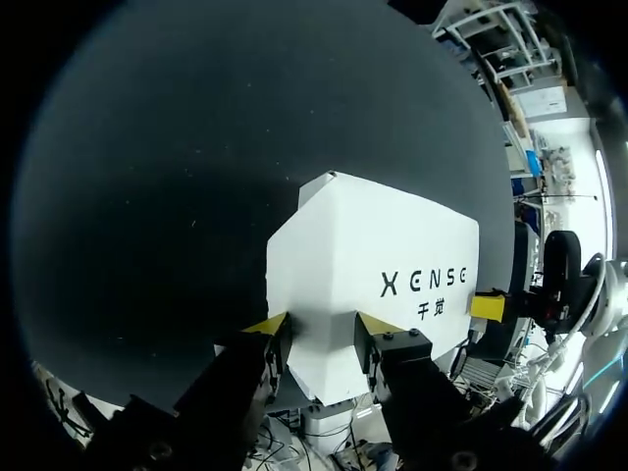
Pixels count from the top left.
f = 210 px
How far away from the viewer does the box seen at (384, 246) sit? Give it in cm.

12.1 cm.

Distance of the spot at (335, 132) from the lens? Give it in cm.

14.9 cm.

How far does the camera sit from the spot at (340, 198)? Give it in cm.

10.7 cm.

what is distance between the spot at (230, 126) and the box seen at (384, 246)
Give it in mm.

129 mm.

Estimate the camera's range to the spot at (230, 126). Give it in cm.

11.4 cm.

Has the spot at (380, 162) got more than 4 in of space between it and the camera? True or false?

True.

